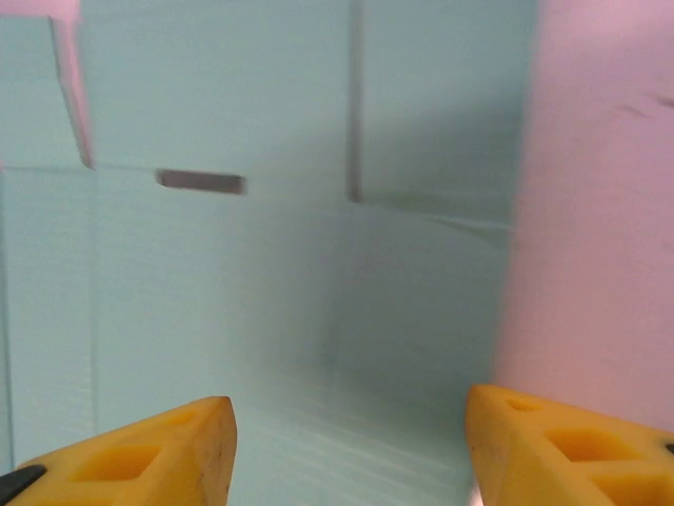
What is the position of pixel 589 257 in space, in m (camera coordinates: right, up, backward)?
(0.056, -0.001, -0.091)

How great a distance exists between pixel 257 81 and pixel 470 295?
0.303 ft

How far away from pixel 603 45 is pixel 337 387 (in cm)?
10.8

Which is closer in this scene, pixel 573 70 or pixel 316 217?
pixel 573 70

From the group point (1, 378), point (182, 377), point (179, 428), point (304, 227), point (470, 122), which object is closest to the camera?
point (179, 428)

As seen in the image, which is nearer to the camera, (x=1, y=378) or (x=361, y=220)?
(x=361, y=220)

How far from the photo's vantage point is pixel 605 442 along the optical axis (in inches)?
2.68

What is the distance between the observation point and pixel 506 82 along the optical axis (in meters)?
0.100

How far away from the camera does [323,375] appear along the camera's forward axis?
0.401ft

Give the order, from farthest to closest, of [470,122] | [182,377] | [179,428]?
[182,377]
[470,122]
[179,428]

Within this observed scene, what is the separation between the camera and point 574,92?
0.308 ft

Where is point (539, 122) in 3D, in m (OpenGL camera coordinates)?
(0.048, 0.031, -0.097)

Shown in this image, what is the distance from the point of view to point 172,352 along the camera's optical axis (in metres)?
0.151

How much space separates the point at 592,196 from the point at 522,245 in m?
0.018

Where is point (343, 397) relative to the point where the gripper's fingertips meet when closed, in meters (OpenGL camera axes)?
(0.000, -0.007, -0.025)

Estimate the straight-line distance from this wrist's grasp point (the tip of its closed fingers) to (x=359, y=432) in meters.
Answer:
0.028

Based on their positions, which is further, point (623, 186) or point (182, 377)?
point (182, 377)

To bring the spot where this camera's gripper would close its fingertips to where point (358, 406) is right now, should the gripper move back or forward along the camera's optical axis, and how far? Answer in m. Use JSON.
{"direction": "forward", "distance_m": 0.023}

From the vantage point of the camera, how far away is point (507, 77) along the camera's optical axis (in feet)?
0.328

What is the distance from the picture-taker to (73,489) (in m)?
0.060

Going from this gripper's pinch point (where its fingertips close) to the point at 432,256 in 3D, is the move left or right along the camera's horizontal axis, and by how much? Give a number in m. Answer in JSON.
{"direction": "right", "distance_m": 0.023}

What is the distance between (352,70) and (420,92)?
2.2 centimetres

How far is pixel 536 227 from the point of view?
0.318 ft

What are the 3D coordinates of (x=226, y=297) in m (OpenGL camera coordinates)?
(-0.038, -0.015, -0.139)

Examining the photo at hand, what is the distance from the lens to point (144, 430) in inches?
2.97

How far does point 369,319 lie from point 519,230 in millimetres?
46
